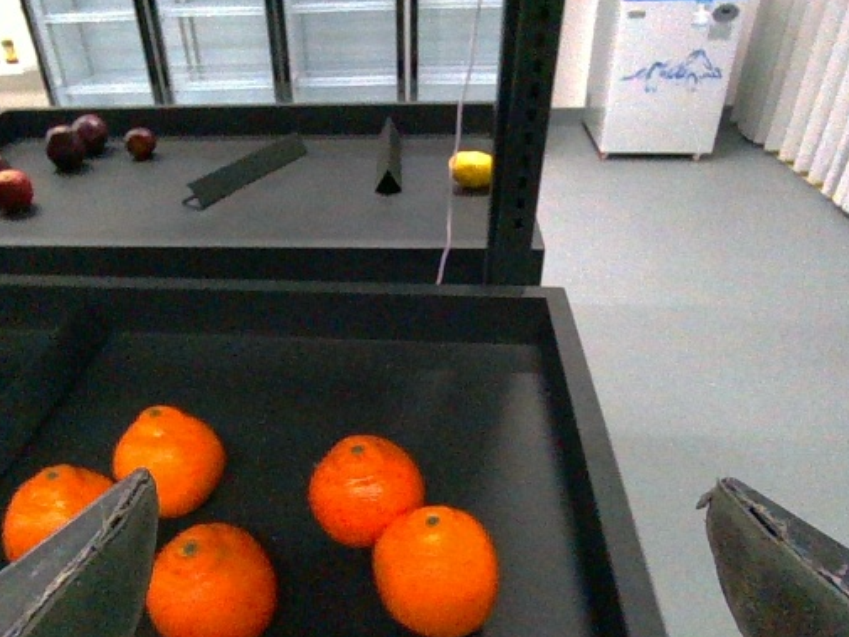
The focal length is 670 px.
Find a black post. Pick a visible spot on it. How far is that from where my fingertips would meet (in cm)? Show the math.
Where the fingertips would meet: pixel (429, 498), depth ~ 10.0 cm
Black post: pixel (528, 111), depth ~ 71.4 cm
Forward = object depth - fingertip depth = 71.4 - 10.0 = 61.4 cm
Right of the fingertips ~ 15.4 cm
Down from the fingertips ~ -27.5 cm
Distance = sqrt(forward**2 + right**2 + down**2) = sqrt(61.4**2 + 15.4**2 + (-27.5)**2) = 69.0 cm
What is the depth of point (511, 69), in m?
0.693
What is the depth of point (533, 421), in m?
0.735
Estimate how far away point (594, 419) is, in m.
0.655
